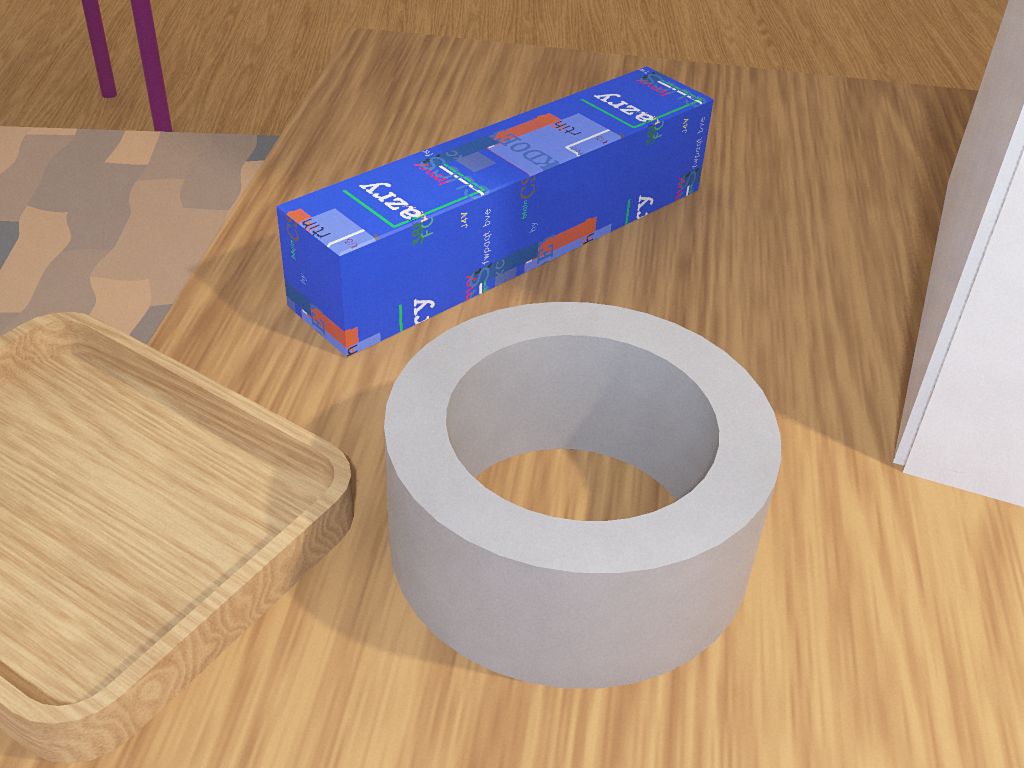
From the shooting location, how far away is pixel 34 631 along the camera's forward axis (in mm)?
307

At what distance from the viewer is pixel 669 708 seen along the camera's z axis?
0.985 ft

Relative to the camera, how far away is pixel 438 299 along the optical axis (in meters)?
0.421

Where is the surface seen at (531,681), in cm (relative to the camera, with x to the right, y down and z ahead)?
(0.5, 8.0, 30.4)

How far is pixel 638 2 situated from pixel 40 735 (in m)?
2.499

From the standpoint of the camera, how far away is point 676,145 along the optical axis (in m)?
0.473

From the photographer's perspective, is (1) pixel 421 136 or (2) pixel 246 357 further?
(1) pixel 421 136

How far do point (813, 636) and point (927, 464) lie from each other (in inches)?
3.21

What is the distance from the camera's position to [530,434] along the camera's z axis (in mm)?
367

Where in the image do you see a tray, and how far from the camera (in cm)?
(138, 528), 33.6 cm

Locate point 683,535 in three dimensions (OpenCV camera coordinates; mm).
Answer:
(43, 38, 283)

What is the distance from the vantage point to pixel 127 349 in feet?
1.239

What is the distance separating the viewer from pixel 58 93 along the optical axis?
211.1 centimetres

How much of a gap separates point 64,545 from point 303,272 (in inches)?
4.98

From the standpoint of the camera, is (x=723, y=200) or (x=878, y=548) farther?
(x=723, y=200)

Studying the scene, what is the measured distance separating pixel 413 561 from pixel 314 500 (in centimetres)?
5.5

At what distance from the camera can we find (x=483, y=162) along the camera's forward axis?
1.394 feet

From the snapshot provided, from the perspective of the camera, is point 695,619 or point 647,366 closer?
point 695,619
